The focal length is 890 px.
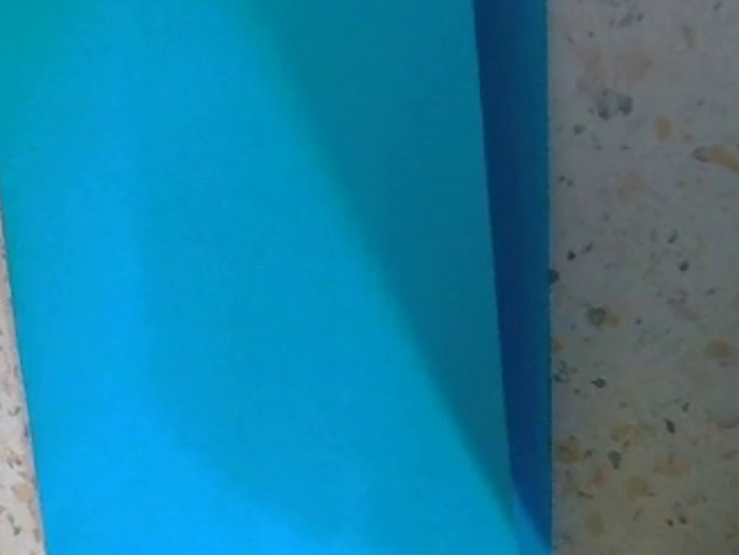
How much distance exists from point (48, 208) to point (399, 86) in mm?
71

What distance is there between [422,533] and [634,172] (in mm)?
51

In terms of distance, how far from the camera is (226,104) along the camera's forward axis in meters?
0.118

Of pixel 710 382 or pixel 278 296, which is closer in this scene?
pixel 710 382

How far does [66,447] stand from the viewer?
0.499ft

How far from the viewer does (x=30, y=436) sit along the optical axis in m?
0.159

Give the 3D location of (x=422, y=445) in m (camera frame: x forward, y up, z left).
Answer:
(0.107, -0.021, -0.006)

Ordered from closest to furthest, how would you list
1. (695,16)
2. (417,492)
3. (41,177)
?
(695,16)
(417,492)
(41,177)

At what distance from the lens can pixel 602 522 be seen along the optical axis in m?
0.094

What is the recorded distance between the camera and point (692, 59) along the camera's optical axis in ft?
0.272

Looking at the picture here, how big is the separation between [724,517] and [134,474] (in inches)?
3.64

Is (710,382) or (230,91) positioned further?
(230,91)

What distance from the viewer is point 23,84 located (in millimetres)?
143

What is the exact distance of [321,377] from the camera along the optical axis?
115 millimetres

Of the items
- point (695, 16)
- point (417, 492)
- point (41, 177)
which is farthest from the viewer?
point (41, 177)

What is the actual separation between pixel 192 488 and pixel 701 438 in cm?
7.8

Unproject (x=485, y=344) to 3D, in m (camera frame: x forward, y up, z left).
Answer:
(0.100, -0.008, -0.013)

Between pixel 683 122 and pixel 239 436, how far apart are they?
7.4 cm

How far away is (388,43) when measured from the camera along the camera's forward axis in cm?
10.2

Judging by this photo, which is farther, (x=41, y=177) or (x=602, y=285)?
(x=41, y=177)

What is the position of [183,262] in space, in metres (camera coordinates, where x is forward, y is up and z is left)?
(0.127, 0.002, 0.027)

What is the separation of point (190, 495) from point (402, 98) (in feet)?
0.229

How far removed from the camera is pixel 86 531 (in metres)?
0.152
